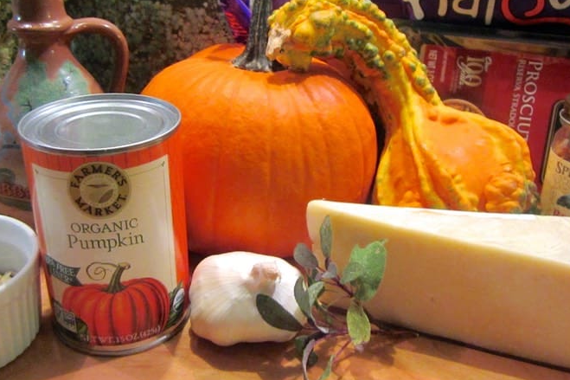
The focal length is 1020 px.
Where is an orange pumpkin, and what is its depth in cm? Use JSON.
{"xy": [265, 148], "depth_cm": 53.5}
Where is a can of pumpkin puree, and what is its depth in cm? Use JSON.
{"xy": [109, 218], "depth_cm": 46.4}
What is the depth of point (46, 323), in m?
0.519
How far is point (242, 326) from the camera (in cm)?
48.7
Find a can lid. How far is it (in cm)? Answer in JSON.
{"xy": [99, 124], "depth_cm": 48.9}
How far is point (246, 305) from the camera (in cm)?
48.8
